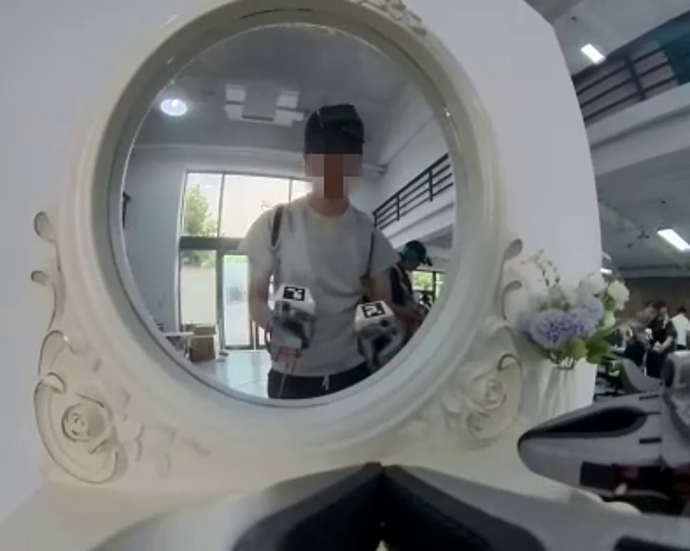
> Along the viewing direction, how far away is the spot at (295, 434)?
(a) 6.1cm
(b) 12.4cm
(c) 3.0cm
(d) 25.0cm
(d)
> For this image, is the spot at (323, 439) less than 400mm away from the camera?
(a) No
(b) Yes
(b)
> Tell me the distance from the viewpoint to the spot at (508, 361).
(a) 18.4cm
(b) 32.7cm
(b)
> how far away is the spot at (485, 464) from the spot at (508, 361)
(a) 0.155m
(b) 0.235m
(a)
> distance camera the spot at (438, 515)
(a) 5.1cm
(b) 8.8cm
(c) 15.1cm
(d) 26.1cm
(a)
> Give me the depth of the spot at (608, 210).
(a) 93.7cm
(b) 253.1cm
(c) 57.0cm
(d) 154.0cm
(b)
